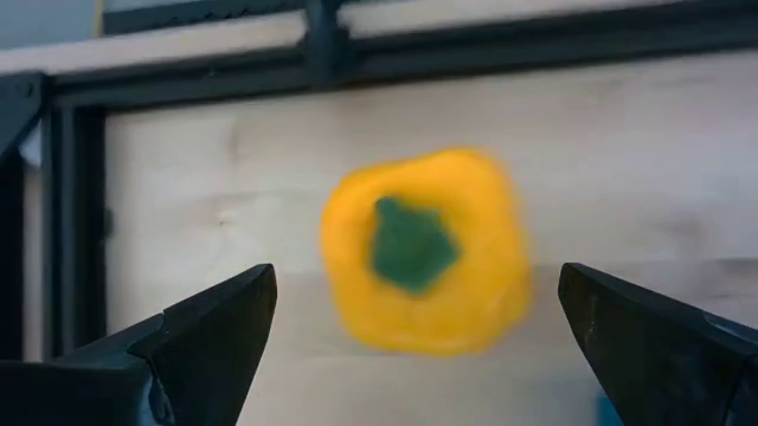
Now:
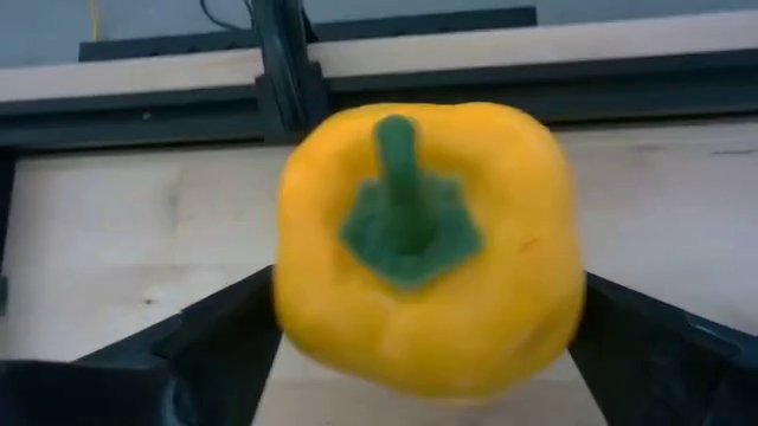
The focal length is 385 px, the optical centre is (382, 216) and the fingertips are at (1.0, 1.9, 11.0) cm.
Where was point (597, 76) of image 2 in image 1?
[571, 25]
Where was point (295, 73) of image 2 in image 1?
[331, 33]
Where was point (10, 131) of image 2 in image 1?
[103, 93]
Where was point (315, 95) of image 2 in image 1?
[348, 52]
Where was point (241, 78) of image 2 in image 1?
[286, 41]
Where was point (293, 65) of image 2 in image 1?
[330, 28]
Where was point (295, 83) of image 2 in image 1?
[331, 42]
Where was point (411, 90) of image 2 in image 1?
[422, 44]
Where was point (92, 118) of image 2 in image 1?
[168, 78]
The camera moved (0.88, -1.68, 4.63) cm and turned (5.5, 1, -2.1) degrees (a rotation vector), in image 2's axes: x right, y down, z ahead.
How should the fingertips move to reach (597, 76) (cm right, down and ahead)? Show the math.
Same point in image 1: (571, 25)
Lens distortion: small
Without the rotation = (571, 25) rotated by (-5.5, -1, 2.1) degrees = (561, 77)
Shift in x = 561 − 597 = -36 px
Pixels from centre = 561 − 382 = 179 px
Depth = (focal length × move right − pixels from centre × move ahead) ÷ shift = (385 × 0.88 − 179 × 4.63) ÷ (-36) = (338.8 − 828.77) ÷ (-36) = -489.97 ÷ (-36) = 13.6 cm
Right of the camera = (x − centre x) × depth ÷ focal length = (597 − 382) × 13.6 ÷ 385 = 7.6 cm
Down from the camera = (y − centre y) × depth ÷ focal length = (76 − 216) × 13.6 ÷ 385 = -4.9 cm
Offset = (right, down, depth) − fingertips = (7.6, -4.9, 13.6) − (1.0, 1.9, 11.0) = (6.6, -6.8, 2.6) cm
Between the fingers? no
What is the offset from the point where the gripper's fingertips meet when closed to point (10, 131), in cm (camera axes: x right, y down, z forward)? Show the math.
Same point in image 1: (103, 93)
Lens distortion: small
Without the rotation = (103, 93) rotated by (-5.5, -1, 2.1) degrees = (104, 121)
Shift in x = 104 − 10 = 94 px
Pixels from centre = 104 − 382 = -278 px
Depth = (focal length × move right − pixels from centre × move ahead) ÷ shift = (385 × 0.88 − (-278) × 4.63) ÷ 94 = (338.8 − (-1287.14)) ÷ 94 = 1625.94 ÷ 94 = 17.3 cm
Right of the camera ≈ -17.0 cm
Down from the camera ≈ -3.9 cm
Offset = (right, down, depth) − fingertips = (-17.0, -3.9, 17.3) − (1.0, 1.9, 11.0) = (-18.0, -5.8, 6.3) cm
Between the fingers? no
